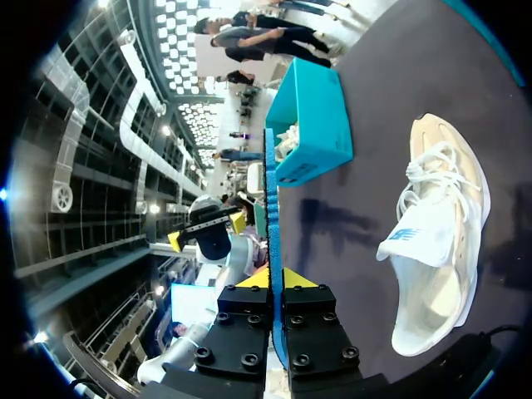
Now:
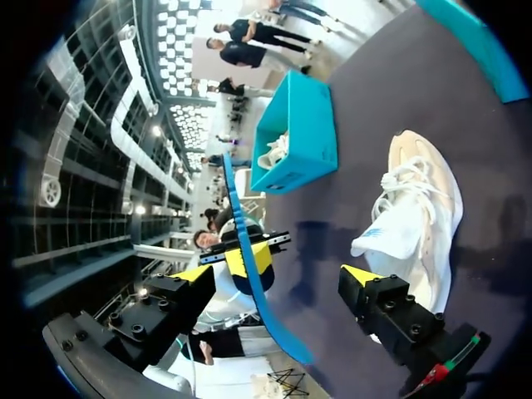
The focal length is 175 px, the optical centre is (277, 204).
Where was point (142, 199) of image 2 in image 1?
[156, 198]
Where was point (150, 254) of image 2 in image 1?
[166, 252]
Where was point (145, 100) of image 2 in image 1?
[152, 102]
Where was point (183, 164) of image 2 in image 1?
[195, 161]
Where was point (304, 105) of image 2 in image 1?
[313, 92]
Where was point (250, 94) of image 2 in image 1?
[258, 88]
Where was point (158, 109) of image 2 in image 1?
[166, 109]
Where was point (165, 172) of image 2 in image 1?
[178, 170]
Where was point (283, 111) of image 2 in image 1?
[291, 101]
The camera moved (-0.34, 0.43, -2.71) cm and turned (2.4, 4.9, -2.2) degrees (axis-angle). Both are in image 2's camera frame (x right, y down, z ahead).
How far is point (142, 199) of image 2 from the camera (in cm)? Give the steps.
In image 1: (156, 198)
Lens distortion: too large to triangulate
Depth by eye ~ 513.0 cm
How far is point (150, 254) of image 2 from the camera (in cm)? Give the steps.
In image 1: (166, 252)
Lens distortion: too large to triangulate
Depth by eye ~ 491.3 cm
